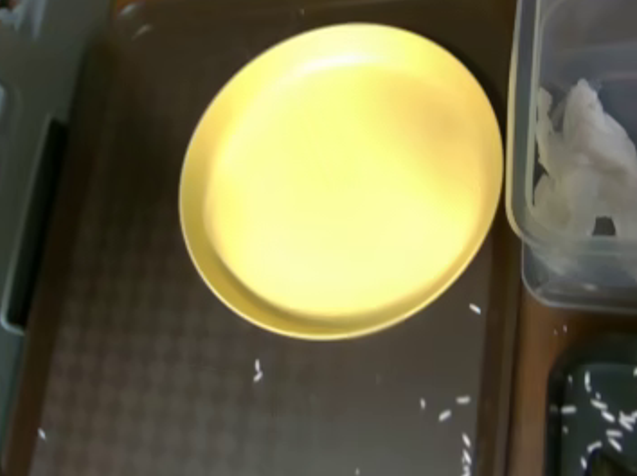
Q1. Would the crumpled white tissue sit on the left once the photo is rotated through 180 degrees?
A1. Yes

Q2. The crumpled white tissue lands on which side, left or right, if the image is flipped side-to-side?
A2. Left

